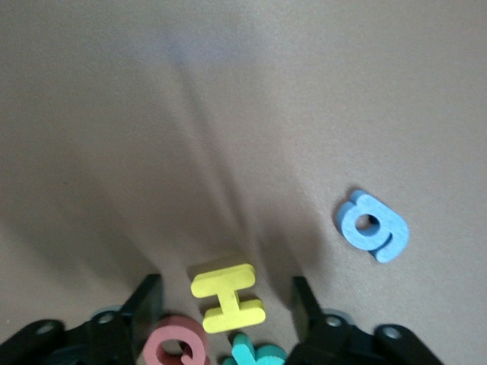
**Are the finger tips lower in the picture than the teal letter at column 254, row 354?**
No.

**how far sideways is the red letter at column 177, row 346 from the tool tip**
0.026 meters left.

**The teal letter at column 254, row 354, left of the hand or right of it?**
Right.

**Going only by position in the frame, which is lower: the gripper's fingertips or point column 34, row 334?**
Point column 34, row 334.

